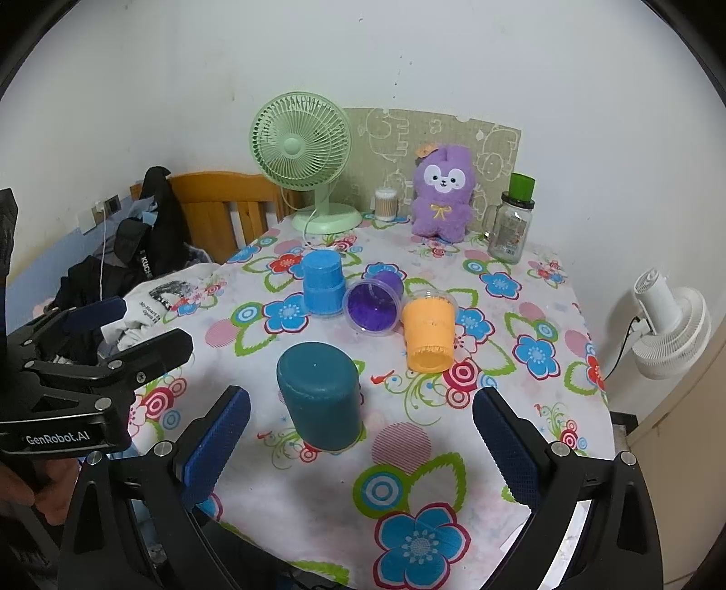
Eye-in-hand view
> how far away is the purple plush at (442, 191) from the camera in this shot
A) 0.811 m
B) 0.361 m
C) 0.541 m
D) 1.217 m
C)
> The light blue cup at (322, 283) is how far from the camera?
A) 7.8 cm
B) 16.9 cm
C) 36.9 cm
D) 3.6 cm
C)
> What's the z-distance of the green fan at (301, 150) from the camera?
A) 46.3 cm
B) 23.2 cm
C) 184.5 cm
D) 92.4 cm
A)
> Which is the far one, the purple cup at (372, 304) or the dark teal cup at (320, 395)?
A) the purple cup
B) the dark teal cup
A)
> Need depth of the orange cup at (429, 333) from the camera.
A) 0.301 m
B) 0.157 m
A)
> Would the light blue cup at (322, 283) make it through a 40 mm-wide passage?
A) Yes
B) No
B)
